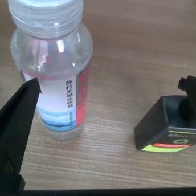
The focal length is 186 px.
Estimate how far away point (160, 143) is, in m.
0.213
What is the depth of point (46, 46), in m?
0.100
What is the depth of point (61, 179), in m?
0.228
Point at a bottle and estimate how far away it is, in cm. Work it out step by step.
Pixel: (52, 76)
Opposite edges: (16, 66), (89, 60)
Apparent span = √((89 − 16)² + (66 − 60)²) = 73 px
Actual span ≈ 4.7 cm
Distance = focal length × actual span ÷ apparent span = 186 × 4.7 ÷ 73 = 12.0 cm
